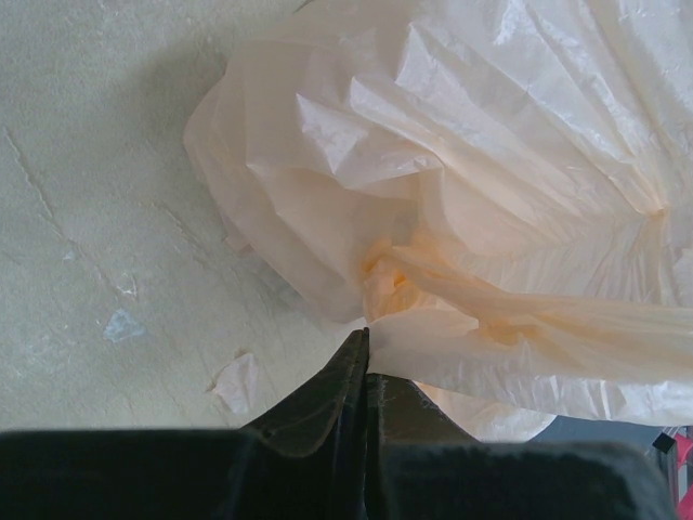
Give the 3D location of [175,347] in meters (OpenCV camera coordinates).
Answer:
(-0.088, 0.045, 0.251)

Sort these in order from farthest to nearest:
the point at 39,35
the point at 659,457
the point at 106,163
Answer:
the point at 659,457, the point at 106,163, the point at 39,35

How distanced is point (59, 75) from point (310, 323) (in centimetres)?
17.3

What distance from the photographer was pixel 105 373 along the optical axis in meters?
0.237

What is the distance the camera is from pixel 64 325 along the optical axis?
22.1cm

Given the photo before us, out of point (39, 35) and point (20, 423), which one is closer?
point (39, 35)

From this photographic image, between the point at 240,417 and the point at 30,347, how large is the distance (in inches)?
4.62

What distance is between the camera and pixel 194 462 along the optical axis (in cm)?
3.3

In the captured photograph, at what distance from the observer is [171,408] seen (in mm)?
262

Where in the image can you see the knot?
(393, 280)

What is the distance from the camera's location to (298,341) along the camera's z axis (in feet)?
0.955

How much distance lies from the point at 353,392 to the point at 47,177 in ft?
0.560

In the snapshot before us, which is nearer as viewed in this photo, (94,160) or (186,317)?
(94,160)

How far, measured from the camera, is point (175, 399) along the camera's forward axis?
26.2cm

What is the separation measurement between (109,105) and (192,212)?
5.6 cm

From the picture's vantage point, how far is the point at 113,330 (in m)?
0.233

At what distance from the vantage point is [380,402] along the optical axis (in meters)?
0.088

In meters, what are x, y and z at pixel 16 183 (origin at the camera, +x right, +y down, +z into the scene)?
(-0.128, -0.030, 0.195)
